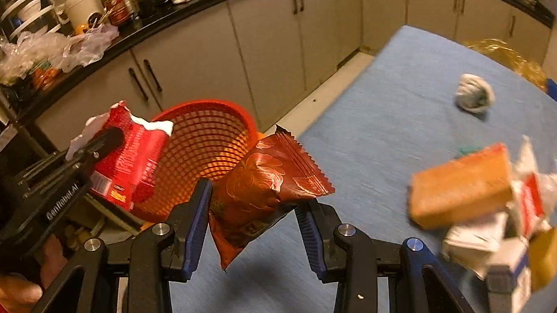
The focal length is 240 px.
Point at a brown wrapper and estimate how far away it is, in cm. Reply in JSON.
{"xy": [263, 187], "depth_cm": 9.2}
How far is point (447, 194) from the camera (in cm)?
14.1
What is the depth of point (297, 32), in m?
1.116
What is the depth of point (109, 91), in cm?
64.2
